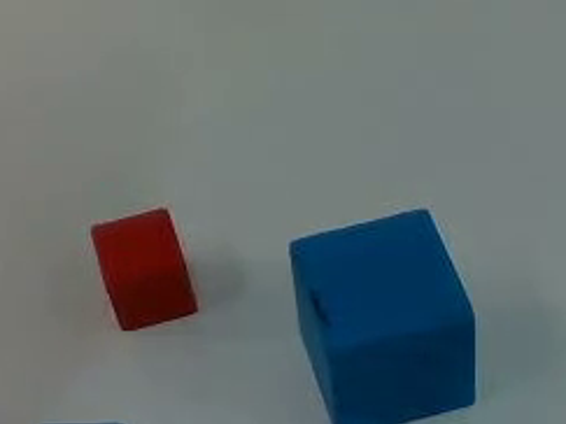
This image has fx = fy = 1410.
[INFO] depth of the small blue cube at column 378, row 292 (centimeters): 44.8
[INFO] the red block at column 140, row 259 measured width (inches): 1.1
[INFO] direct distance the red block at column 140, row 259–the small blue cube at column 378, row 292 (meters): 0.095
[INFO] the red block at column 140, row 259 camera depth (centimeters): 49.5
